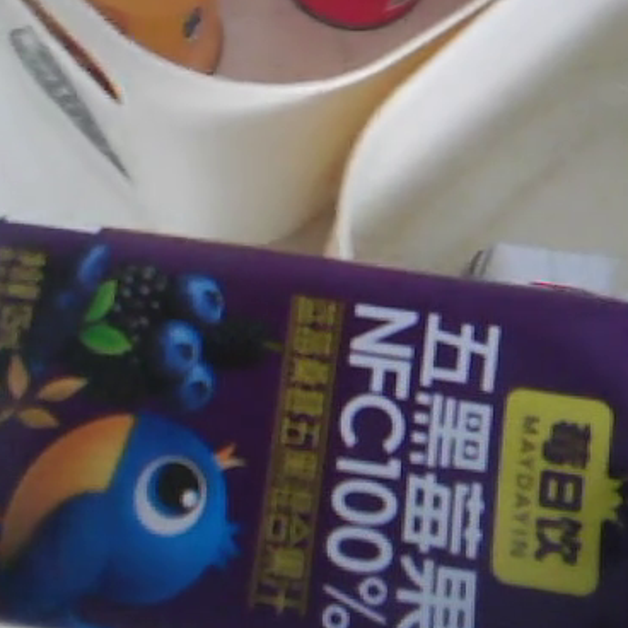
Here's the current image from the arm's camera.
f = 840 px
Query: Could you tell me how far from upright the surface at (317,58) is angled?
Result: 86 deg
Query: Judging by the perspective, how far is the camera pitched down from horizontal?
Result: 72 deg
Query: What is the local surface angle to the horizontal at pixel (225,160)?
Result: 86 deg
